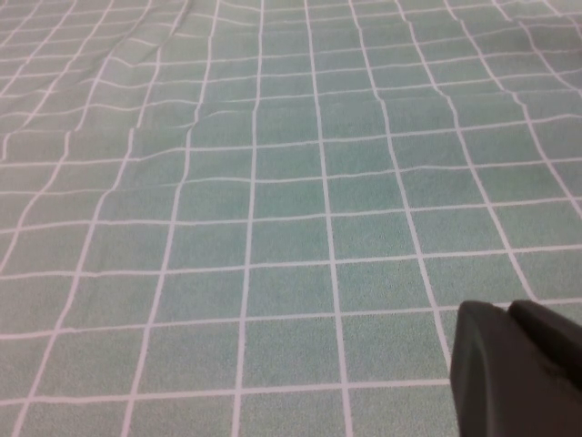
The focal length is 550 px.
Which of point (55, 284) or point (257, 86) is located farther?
point (257, 86)

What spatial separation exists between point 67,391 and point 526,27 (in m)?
0.487

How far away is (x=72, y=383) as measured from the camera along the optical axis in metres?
0.265

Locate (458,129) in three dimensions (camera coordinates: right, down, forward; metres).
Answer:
(0.121, -0.068, 0.391)

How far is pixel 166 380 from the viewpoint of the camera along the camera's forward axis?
261 millimetres

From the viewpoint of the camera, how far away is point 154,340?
27.9cm

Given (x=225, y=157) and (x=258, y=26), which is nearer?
(x=225, y=157)

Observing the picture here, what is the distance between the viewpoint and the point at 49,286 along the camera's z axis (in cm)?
31.5

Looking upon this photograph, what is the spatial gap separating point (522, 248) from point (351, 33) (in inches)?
12.61

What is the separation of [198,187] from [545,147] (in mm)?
232

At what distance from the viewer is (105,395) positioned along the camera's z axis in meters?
0.258

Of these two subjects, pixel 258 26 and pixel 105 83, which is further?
pixel 258 26

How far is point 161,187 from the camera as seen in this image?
37.4cm

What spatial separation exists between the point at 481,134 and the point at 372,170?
0.277ft

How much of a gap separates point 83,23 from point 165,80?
0.206m

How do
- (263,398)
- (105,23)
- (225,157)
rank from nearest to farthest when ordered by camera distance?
1. (263,398)
2. (225,157)
3. (105,23)

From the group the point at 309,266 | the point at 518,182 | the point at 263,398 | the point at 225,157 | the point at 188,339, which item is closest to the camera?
the point at 263,398

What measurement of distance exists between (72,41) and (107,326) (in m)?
0.414

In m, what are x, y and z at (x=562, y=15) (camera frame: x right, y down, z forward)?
(0.260, -0.200, 0.524)

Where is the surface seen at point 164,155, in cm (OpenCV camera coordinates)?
(-9.1, -5.2, 40.4)

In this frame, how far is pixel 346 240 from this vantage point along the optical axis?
0.320 meters

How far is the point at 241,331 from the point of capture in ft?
0.912

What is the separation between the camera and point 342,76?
0.475m
